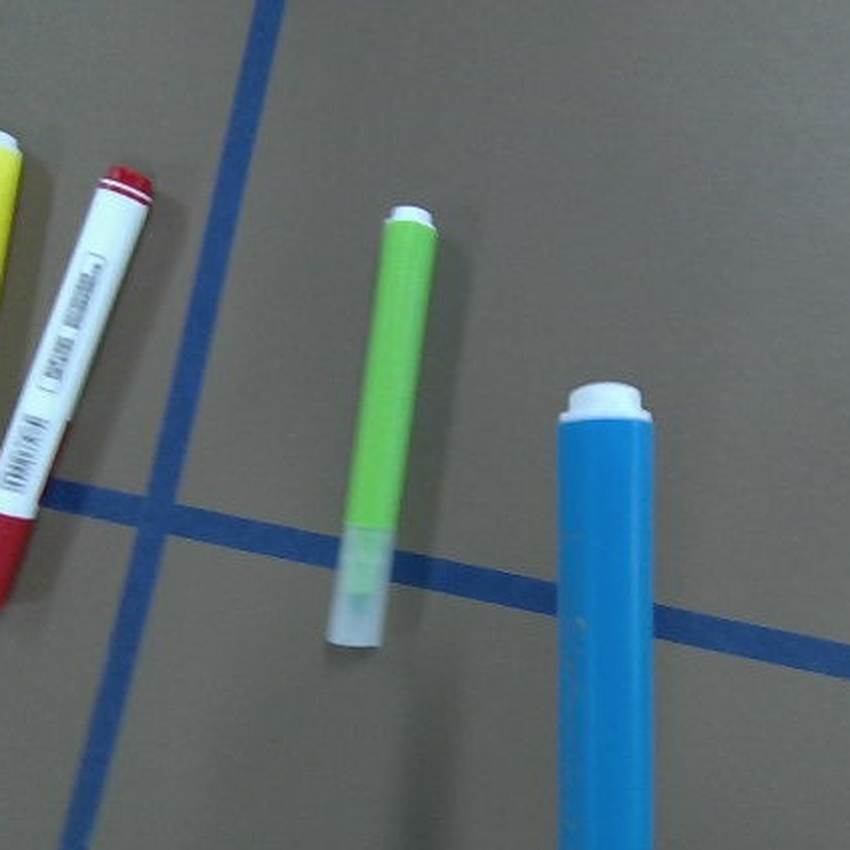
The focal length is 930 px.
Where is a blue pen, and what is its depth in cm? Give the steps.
Position in the image: (607, 431)
Opposite edges: (561, 673), (652, 673)
Apparent size = 652 - 561 = 91 px
Actual size ~ 1.3 cm
Distance from the camera = focal length * actual size / apparent size = 930 * 1.3 / 91 = 13.3 cm
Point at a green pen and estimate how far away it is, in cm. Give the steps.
Position in the image: (406, 266)
Opposite edges: (353, 645), (414, 207)
Apparent size = sqrt((414 - 353)**2 + (645 - 207)**2) = 442 px
Actual size ~ 13.0 cm
Distance from the camera = focal length * actual size / apparent size = 930 * 13.0 / 442 = 27.4 cm
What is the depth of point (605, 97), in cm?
28.4
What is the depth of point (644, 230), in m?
0.280
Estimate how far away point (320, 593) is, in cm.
28.2
